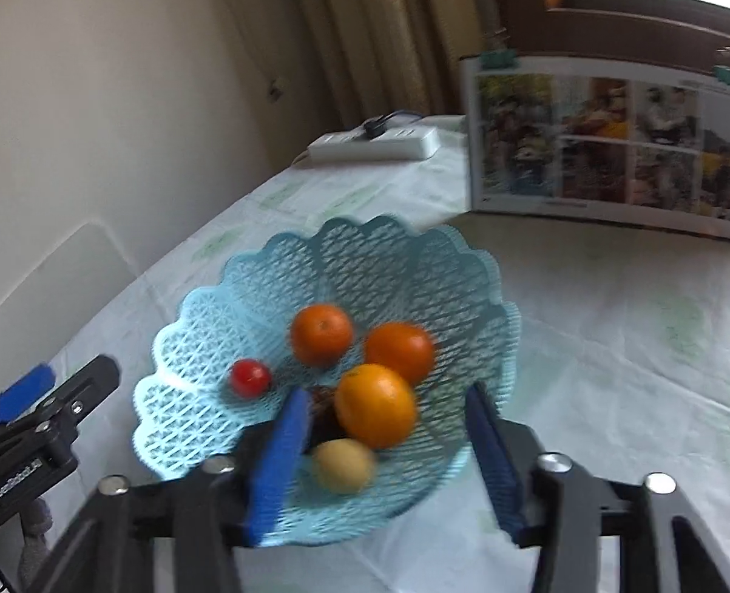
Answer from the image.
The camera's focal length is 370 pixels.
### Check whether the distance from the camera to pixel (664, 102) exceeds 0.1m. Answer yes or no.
yes

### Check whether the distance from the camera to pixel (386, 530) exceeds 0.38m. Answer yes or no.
no

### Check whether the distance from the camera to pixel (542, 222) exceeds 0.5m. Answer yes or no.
no

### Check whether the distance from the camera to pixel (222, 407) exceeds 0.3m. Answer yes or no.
no

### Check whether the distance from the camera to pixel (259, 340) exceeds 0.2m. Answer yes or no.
yes

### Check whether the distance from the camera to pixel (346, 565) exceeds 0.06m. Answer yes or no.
yes

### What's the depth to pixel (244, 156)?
About 0.760m from the camera.

